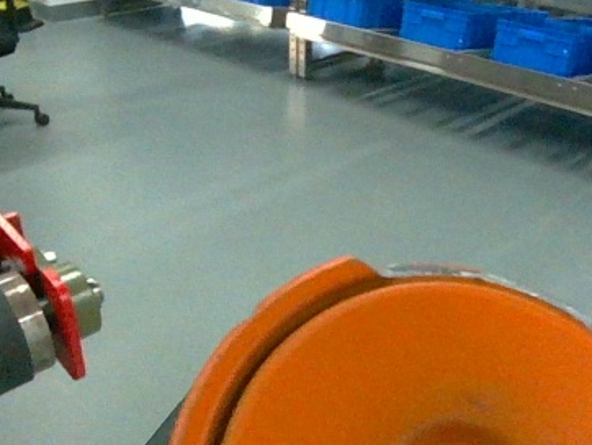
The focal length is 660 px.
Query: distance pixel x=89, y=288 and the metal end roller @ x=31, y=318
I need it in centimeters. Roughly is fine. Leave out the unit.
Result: 5
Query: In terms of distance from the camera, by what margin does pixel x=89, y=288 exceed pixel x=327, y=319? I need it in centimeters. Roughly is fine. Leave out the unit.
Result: 44
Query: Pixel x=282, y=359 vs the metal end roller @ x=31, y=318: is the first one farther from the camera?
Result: No
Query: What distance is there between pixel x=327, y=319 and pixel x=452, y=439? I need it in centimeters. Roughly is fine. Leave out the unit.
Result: 2
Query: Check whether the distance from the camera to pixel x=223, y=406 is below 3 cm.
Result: No
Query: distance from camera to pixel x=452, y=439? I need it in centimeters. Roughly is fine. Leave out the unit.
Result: 7
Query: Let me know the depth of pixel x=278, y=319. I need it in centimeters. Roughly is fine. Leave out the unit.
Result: 8
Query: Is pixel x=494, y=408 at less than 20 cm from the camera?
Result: Yes
